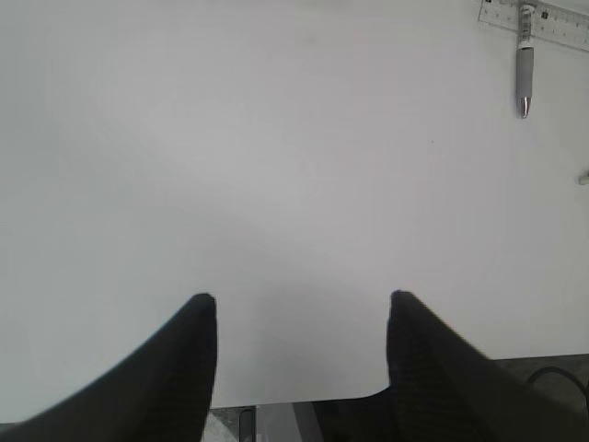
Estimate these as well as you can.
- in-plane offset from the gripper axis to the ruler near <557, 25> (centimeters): right: 21.1; up: 7.7
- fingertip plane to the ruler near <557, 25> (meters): 0.303
